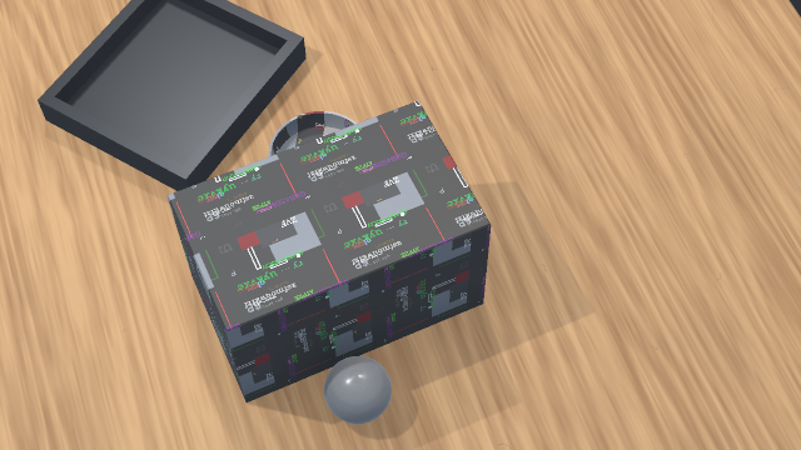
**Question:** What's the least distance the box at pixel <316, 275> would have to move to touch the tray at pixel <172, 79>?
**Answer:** 5.6 cm.

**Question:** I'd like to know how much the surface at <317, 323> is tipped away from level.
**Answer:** 90 degrees.

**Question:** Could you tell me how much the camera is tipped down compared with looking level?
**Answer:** 59 degrees.

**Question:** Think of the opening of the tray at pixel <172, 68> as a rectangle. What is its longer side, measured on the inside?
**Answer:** 12.1 cm.

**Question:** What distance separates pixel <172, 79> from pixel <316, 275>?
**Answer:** 25.1 cm.

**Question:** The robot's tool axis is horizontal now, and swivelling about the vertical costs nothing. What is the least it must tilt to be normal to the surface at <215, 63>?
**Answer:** 90 degrees.

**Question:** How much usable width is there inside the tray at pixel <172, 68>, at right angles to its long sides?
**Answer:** 10.8 cm.

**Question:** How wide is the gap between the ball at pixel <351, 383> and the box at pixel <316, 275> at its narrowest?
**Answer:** 0.9 cm.

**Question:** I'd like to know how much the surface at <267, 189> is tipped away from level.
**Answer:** 0 degrees.

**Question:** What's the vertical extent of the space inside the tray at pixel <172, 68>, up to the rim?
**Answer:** 1.5 cm.

